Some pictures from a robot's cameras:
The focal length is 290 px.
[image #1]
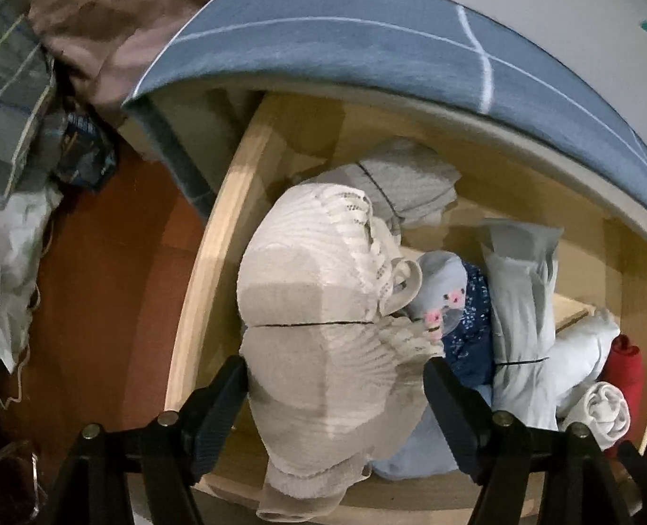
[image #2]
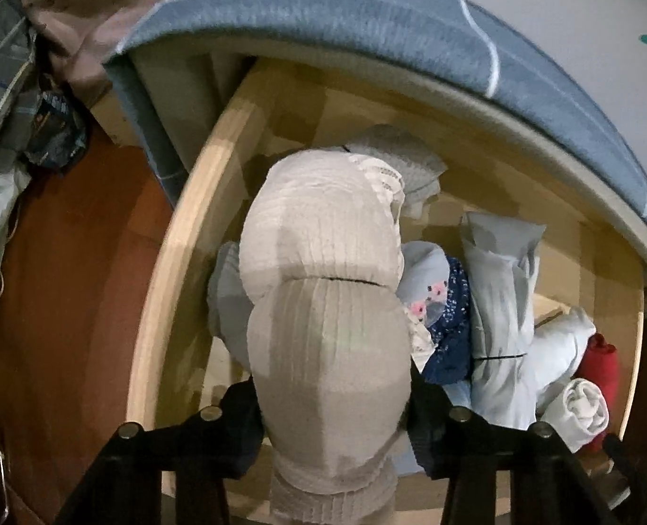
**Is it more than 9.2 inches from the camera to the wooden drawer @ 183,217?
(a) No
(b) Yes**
a

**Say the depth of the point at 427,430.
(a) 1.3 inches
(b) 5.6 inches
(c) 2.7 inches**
c

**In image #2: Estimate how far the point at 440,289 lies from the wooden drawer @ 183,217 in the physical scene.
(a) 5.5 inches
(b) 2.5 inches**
a

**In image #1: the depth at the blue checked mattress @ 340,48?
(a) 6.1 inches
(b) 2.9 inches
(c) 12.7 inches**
b

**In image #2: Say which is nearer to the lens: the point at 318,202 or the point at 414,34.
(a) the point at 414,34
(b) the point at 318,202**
a

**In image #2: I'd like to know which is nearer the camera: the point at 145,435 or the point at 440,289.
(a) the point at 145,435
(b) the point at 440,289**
a

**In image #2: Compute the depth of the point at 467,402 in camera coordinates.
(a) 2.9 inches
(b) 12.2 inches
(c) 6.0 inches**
c

